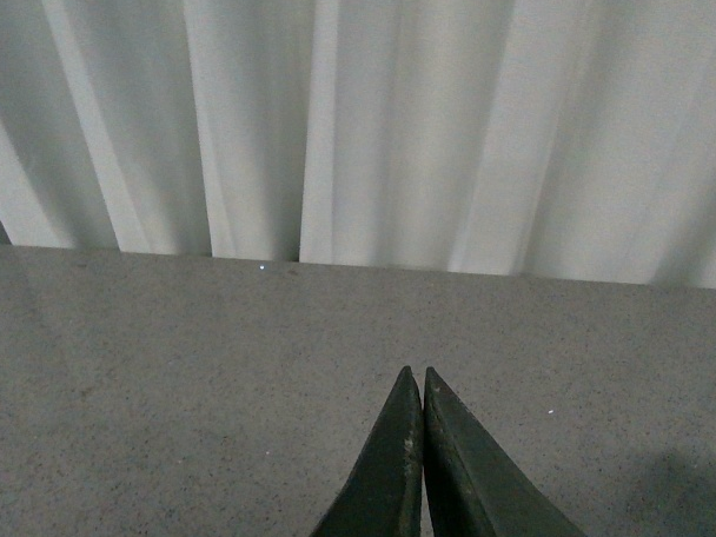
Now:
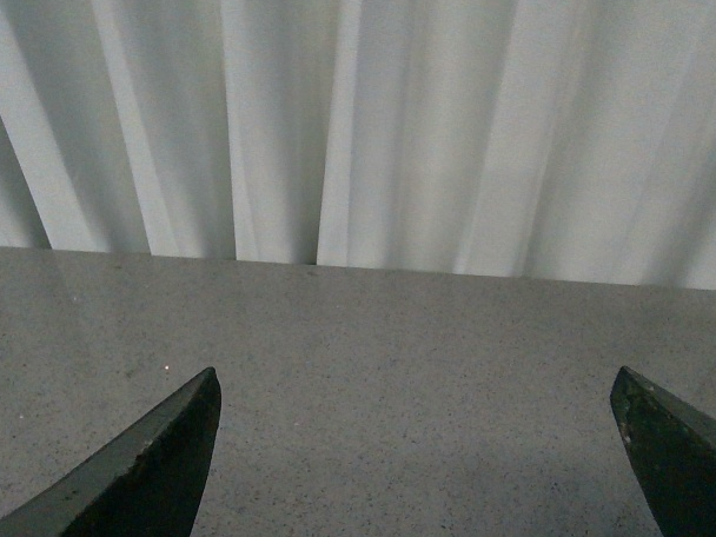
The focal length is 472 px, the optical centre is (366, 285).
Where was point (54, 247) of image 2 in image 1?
[14, 243]
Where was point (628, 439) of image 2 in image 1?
on the gripper
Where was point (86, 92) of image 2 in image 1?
[36, 71]
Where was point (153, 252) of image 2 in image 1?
[122, 248]
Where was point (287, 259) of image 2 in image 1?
[268, 256]
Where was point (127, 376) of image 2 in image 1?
[83, 395]
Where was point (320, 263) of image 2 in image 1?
[303, 260]
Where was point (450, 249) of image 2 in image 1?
[444, 245]
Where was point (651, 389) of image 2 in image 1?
on the gripper
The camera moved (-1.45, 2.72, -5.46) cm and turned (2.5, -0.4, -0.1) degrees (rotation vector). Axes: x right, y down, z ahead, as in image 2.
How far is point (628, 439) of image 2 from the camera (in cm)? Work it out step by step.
Match in image 1: it moves with the camera, so can't triangulate
Depth by eye ≈ 9.4 cm
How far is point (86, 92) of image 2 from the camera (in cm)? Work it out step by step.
Match in image 1: (36, 71)
Lens distortion: small
Corrected for the turn = (36, 71) rotated by (-2.5, 0.4, 0.1) degrees = (47, 96)
Shift in x = 47 - 86 = -39 px
Pixels from centre = 47 - 366 = -319 px
Depth = (focal length · move right - pixels from centre · move ahead) / shift = (472 · (-1.45) - (-319) · (-5.46)) / (-39) = (-684.4 - 1741.74) / (-39) = -2426.14 / (-39) = 62.2 cm
